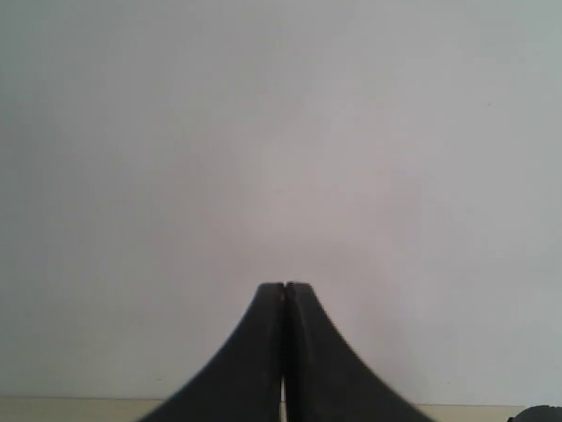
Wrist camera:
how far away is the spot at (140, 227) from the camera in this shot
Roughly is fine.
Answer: That's 65 centimetres.
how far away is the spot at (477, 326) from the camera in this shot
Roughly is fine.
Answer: That's 81 centimetres.
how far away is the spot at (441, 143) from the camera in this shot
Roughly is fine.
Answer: That's 69 centimetres.
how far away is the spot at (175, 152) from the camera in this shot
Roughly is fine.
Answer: That's 63 centimetres.
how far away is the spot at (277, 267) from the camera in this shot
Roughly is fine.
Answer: That's 70 centimetres.
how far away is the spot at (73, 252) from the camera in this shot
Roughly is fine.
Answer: That's 65 centimetres.
